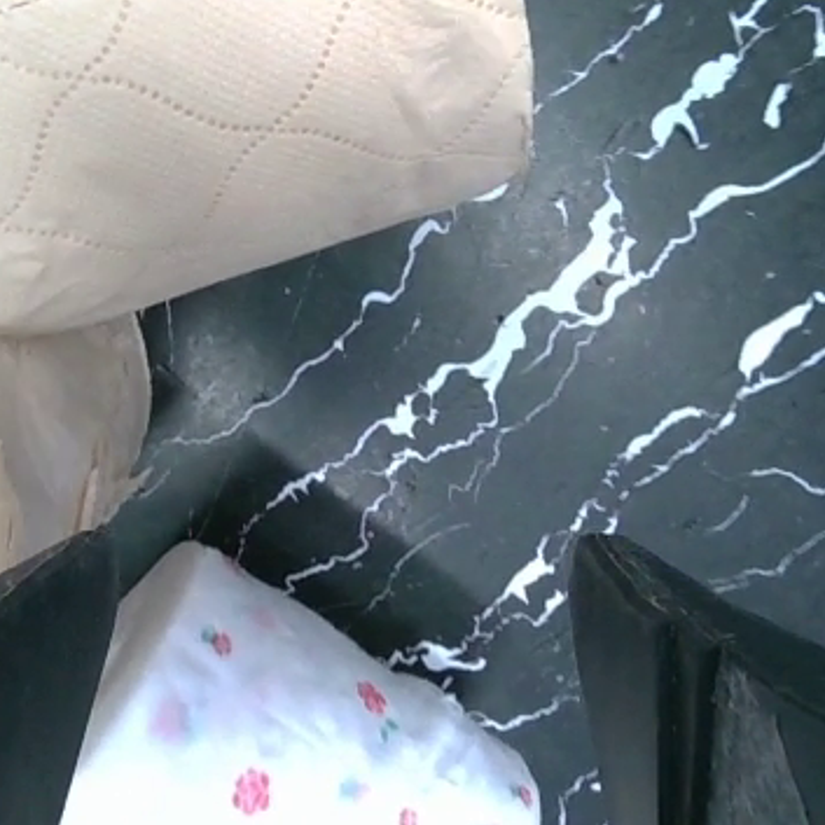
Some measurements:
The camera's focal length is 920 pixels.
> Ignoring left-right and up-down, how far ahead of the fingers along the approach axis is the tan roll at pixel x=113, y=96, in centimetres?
about 4.6 centimetres
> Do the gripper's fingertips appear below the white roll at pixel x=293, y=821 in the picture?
no
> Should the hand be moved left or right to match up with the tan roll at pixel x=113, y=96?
left
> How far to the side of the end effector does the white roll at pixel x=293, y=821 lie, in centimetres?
1.4 centimetres left
